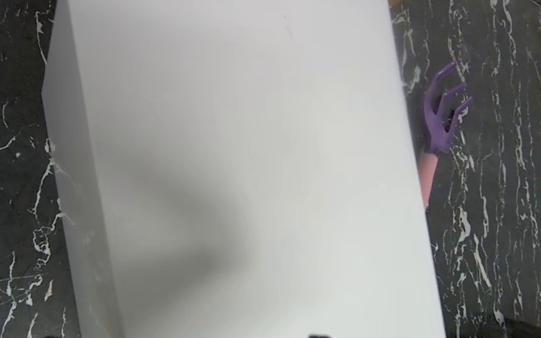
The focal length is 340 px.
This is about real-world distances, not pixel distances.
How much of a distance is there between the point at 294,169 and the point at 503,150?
561 mm

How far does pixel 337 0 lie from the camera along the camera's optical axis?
0.557 feet

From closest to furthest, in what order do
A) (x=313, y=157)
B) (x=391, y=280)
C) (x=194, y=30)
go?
(x=194, y=30) → (x=313, y=157) → (x=391, y=280)

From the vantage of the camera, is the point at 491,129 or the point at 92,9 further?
the point at 491,129

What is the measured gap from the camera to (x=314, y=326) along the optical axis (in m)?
0.154

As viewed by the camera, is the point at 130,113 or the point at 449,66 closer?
the point at 130,113

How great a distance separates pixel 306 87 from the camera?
0.157m

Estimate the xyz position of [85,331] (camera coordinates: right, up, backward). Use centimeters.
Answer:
(-11.4, -9.4, -19.2)

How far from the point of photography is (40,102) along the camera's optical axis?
20.0cm

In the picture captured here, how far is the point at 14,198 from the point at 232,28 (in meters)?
0.172

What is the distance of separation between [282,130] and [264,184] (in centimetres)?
2.3

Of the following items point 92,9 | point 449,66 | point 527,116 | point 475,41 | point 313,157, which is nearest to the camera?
point 92,9

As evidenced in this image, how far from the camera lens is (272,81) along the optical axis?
0.146 m

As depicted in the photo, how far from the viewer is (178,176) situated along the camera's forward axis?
0.391 ft

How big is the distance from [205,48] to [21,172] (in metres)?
0.157

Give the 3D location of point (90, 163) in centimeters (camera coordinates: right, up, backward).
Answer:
(-6.2, 0.2, -10.6)

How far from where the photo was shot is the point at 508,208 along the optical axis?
23.79 inches

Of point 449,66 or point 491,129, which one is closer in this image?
point 449,66

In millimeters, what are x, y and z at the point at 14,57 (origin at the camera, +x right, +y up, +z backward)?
(-168, 69, -191)

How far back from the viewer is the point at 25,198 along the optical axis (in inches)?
7.55

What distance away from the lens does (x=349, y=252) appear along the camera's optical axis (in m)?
0.169

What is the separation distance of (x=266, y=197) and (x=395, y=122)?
0.287ft

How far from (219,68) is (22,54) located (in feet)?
0.527
